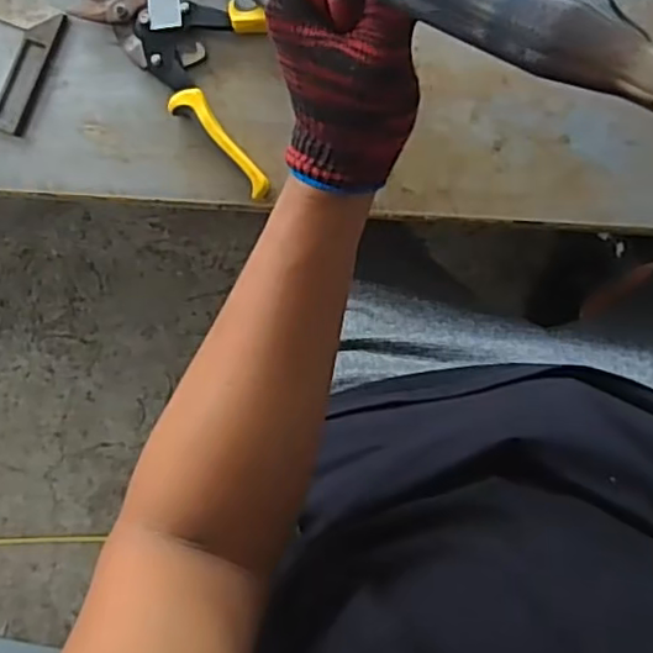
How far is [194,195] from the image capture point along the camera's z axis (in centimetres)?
60.4

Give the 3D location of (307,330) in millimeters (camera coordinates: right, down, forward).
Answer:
(-11, 0, 401)

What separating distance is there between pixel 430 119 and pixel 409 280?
0.545 feet

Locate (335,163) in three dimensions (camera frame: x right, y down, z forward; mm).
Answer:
(4, -81, 369)

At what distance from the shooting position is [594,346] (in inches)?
24.51

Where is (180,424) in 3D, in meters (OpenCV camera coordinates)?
(-0.077, 0.049, 0.401)

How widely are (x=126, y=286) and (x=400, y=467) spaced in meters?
0.973

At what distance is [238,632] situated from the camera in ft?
1.213

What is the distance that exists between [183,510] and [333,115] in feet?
0.668

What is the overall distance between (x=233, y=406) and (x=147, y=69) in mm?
333

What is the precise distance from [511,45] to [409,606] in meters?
0.259

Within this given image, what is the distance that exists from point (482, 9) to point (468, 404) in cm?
35.3

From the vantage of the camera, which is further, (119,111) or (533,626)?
(119,111)

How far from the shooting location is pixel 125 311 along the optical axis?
4.545 feet

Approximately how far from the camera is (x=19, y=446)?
1.394 meters

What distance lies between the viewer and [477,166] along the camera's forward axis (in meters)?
0.587

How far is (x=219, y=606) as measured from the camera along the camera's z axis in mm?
360

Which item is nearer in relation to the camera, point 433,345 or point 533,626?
point 533,626

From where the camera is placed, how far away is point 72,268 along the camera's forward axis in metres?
1.383

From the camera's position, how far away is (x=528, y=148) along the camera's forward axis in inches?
22.72
